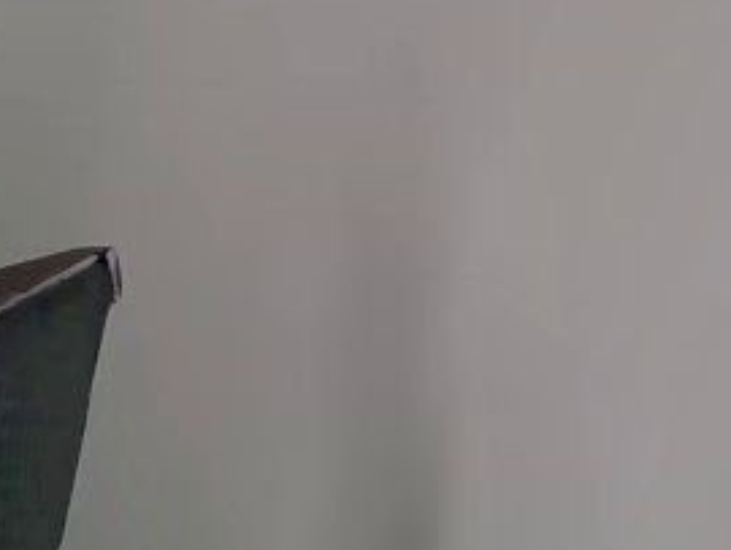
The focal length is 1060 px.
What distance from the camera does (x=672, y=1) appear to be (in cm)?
23.2

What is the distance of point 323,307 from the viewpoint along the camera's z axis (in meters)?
0.175

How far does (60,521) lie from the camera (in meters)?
0.092

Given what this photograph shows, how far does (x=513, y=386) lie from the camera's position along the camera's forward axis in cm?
17.4

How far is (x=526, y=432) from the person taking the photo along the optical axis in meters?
0.170

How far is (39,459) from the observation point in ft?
0.276

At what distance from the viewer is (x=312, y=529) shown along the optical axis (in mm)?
156

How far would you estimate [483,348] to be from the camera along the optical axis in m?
0.177

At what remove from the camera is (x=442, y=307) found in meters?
0.180

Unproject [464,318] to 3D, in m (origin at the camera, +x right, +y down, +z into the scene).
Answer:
(0.017, 0.007, 0.179)
